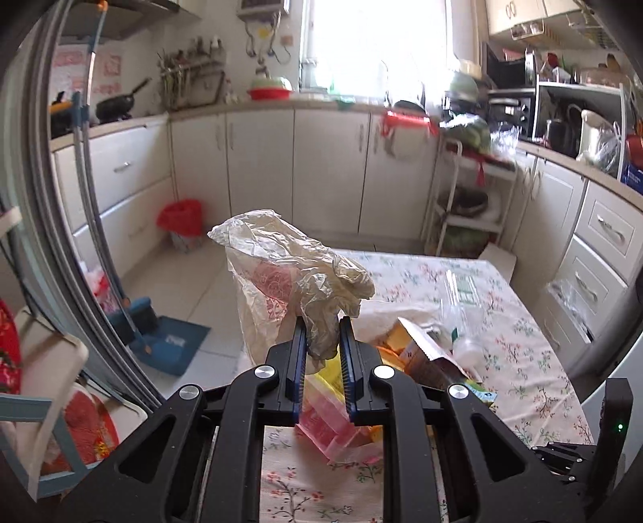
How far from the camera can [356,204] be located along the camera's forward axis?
128.7 centimetres

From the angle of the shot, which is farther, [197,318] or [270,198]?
[270,198]

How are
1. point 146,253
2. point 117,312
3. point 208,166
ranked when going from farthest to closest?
point 208,166
point 146,253
point 117,312

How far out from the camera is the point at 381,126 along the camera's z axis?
1051 millimetres

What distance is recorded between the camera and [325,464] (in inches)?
6.78

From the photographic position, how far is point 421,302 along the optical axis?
0.384 meters

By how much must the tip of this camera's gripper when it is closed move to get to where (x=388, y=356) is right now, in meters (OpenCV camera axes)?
(0.075, 0.068, 0.118)

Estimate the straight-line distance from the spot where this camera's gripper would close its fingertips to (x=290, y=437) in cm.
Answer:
15.4

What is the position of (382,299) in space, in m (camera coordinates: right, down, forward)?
(0.101, 0.061, 0.385)

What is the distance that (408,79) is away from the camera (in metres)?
1.250

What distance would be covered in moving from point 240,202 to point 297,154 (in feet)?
1.379

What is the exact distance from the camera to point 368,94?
1387 mm

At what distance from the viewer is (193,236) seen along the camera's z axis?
48.53 inches

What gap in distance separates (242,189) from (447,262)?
1137 mm

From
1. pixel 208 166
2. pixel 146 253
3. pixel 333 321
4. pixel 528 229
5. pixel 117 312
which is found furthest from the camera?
pixel 208 166

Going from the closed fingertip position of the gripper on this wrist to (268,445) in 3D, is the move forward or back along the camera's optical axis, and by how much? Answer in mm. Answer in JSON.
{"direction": "forward", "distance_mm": 54}

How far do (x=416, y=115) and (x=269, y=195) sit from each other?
873mm

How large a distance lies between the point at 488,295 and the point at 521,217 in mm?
824

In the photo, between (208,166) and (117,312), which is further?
(208,166)

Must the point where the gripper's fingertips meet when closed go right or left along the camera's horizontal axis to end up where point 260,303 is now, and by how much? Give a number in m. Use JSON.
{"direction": "left", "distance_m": 0.032}

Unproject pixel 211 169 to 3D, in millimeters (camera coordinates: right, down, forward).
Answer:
(-603, -510, 1224)

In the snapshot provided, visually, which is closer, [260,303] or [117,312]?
[260,303]

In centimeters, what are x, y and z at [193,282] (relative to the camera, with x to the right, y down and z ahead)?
(-59.3, 9.9, 105.3)

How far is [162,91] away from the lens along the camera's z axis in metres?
1.216

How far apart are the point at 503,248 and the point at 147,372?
1.626 m

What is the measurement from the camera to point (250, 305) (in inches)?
5.27

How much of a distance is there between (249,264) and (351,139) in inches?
45.59
